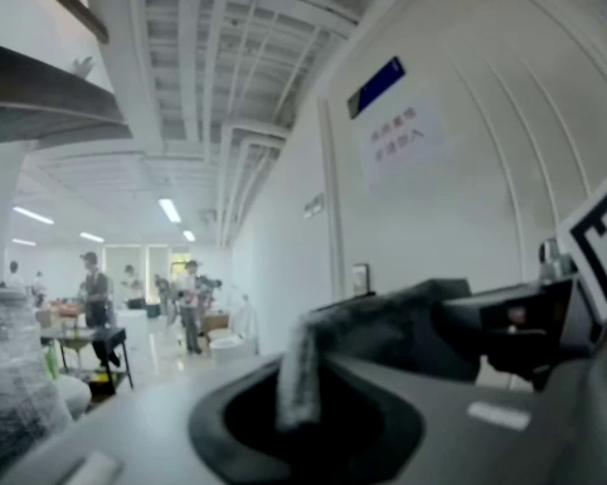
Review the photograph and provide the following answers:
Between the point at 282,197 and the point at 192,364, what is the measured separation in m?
2.847

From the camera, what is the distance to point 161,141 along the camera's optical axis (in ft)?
4.622

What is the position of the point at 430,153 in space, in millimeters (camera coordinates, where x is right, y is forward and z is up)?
(335, 435, 243)

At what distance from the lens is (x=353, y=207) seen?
72.4cm

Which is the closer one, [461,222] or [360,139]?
[461,222]

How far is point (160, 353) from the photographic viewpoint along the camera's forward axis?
257.2cm

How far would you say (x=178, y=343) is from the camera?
311.5 cm

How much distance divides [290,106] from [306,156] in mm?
693

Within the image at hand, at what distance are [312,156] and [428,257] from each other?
87.5 centimetres

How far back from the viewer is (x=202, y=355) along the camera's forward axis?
8.731 ft

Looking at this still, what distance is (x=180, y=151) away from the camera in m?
1.591

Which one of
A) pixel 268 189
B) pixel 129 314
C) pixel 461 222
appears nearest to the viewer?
pixel 461 222

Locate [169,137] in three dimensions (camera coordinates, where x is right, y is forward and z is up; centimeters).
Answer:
(-123.1, 144.4, 99.9)

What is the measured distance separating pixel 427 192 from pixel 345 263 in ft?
1.346

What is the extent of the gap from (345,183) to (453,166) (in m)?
0.436

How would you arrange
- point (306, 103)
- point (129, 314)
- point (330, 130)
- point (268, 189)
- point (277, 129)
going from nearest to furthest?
point (330, 130)
point (306, 103)
point (277, 129)
point (268, 189)
point (129, 314)

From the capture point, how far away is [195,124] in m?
1.266

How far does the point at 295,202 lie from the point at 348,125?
652 mm

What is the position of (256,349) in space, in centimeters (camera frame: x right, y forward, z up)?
(-66.9, 240.3, -151.7)

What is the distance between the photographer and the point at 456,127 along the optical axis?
1.186 ft

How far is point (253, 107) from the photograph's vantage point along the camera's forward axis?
1518 mm

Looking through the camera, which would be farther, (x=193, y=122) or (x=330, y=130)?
(x=193, y=122)

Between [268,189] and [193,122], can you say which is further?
[268,189]
